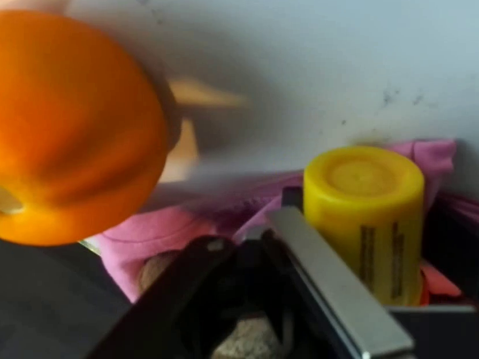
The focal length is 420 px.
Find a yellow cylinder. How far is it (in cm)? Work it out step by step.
Position in the image: (364, 221)
Edges: (309, 224), (423, 226)
Span in pixels = sqrt((423 - 309)^2 + (226 - 224)^2) = 114 px
Actual span: about 3.5 cm
Distance = focal length * actual span / span in pixels = 420 * 3.5 / 114 = 12.9 cm
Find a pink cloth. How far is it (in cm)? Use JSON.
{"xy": [160, 232], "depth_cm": 16.7}
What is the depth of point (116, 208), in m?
0.130
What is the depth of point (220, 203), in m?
0.178
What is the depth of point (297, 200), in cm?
15.1
